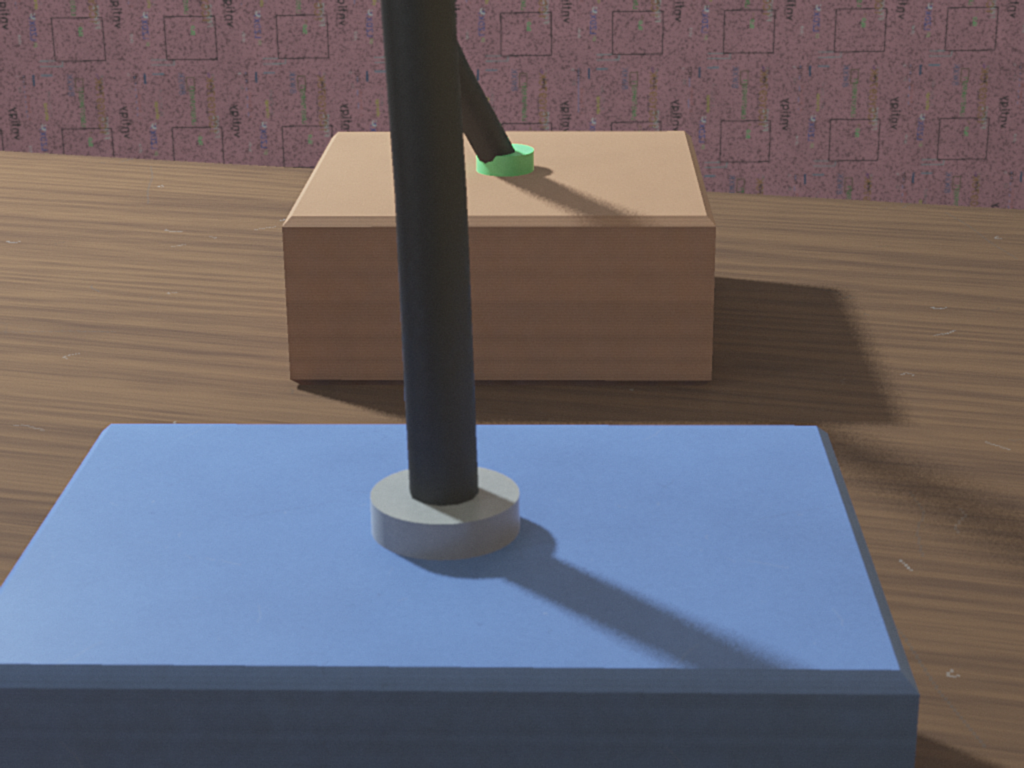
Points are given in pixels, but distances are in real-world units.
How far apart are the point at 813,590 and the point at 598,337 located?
200 mm

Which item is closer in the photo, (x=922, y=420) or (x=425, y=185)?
(x=425, y=185)

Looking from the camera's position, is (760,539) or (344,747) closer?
(344,747)

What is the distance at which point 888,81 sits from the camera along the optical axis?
324.0cm

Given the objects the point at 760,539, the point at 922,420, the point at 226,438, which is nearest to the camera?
the point at 760,539

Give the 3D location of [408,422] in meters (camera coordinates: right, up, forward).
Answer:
(-0.013, -0.005, 0.234)

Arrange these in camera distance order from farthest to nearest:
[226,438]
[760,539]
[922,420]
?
[922,420], [226,438], [760,539]

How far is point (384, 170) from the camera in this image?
1.487 feet

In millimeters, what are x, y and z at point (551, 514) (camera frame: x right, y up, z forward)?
(5, -17, 244)

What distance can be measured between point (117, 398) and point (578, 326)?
4.21 inches

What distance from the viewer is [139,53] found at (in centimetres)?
320.5

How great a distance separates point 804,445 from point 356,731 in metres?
0.090

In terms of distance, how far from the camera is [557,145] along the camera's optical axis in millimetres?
478

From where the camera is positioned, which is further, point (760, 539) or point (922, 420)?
point (922, 420)

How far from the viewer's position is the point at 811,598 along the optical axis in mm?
220

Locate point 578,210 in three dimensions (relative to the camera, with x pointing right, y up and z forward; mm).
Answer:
(15, 39, 415)

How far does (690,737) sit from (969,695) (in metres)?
0.100

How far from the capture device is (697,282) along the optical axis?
0.413m

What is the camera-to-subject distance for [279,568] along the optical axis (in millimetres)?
229

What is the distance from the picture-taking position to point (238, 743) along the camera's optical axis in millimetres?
207

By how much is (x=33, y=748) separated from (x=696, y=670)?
0.076m

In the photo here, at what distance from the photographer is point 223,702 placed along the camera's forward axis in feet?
0.675
